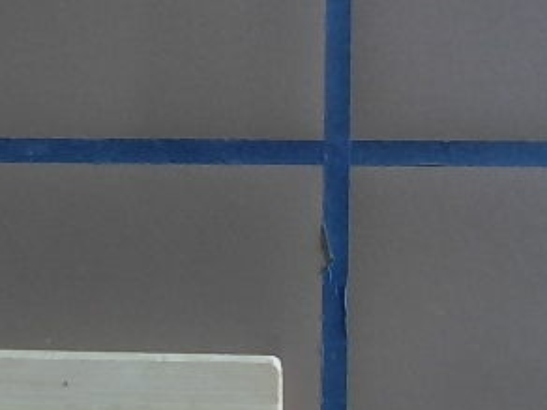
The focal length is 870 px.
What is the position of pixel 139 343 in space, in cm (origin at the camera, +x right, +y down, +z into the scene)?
(-5.3, 5.5, 34.6)

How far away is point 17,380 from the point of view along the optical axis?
0.34 metres

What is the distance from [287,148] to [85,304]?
0.10m

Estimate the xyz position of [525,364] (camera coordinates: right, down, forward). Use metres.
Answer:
(0.097, 0.061, 0.338)

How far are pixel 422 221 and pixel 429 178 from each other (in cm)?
1.7

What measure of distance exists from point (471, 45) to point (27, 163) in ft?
0.61

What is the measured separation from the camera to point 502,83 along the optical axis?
1.120ft

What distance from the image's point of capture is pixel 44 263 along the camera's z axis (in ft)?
1.15

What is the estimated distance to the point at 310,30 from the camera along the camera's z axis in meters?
0.35

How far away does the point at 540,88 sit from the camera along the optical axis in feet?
1.12

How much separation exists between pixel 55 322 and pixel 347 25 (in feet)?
0.55

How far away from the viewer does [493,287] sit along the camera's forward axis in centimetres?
34.0

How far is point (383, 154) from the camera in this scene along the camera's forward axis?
0.34 meters

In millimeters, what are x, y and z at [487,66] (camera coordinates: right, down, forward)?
(85, -55, 342)

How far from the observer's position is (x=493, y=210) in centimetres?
34.0

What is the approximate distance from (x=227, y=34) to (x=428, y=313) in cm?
13.7

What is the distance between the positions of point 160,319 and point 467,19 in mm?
171

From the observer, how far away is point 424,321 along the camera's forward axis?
0.34 m
